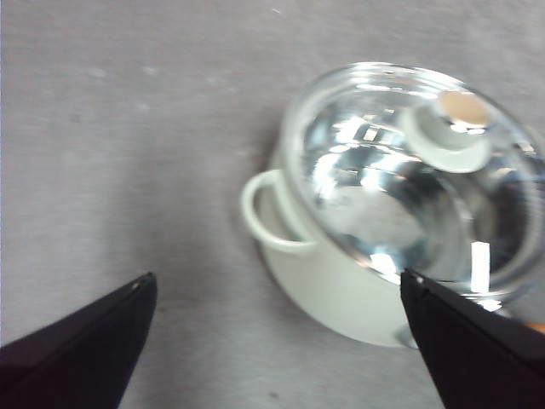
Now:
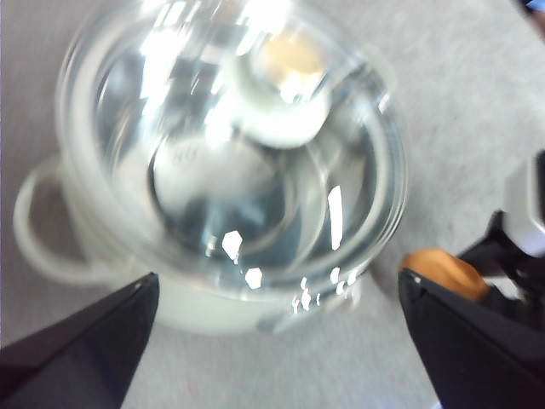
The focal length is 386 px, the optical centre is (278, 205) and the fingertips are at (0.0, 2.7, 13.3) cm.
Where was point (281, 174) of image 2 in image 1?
[426, 223]
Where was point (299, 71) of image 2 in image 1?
[470, 116]
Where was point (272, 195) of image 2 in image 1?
[416, 240]
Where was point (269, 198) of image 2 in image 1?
[412, 241]
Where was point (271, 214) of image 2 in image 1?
[413, 254]
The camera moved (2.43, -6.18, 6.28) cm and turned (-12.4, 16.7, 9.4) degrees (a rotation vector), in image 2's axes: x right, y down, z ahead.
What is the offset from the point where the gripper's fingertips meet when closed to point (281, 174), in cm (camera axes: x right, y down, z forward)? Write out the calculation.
Same point in image 1: (426, 223)
Lens distortion: small
Without the rotation = (426, 223) rotated by (12.4, -16.7, -9.4) degrees = (303, 126)
Parallax in y = 126 - 174 = -48 px
Pixels from centre = 126 - 205 = -79 px
Depth = (focal length * move down - pixels from centre * move ahead) / parallax = (386 * (-6.18) - (-79) * 6.28) / (-48) = (-2385.48 - (-496.12)) / (-48) = -1889.36 / (-48) = 39.4 cm
Right of the camera = (x - centre x) * depth / focal length = (281 - 278) * 39.4 / 386 = 0.3 cm
Down from the camera = (y - centre y) * depth / focal length = (174 - 205) * 39.4 / 386 = -3.2 cm
From the fingertips = (right, down, depth) - fingertips = (0.3, -3.2, 39.4) - (0.0, 2.7, 13.3) = (0.3, -5.9, 26.1) cm
Between the fingers? no
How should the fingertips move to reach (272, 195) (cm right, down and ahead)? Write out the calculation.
Same point in image 1: (416, 240)
Lens distortion: small
Without the rotation = (416, 240) rotated by (12.4, -16.7, -9.4) degrees = (296, 143)
Parallax in y = 143 - 195 = -52 px
Pixels from centre = 143 - 205 = -62 px
Depth = (focal length * move down - pixels from centre * move ahead) / parallax = (386 * (-6.18) - (-62) * 6.28) / (-52) = (-2385.48 - (-389.36)) / (-52) = -1996.12 / (-52) = 38.4 cm
Right of the camera = (x - centre x) * depth / focal length = (272 - 278) * 38.4 / 386 = -0.6 cm
Down from the camera = (y - centre y) * depth / focal length = (195 - 205) * 38.4 / 386 = -1.0 cm
From the fingertips = (right, down, depth) - fingertips = (-0.6, -1.0, 38.4) - (0.0, 2.7, 13.3) = (-0.6, -3.7, 25.1) cm
Between the fingers? no
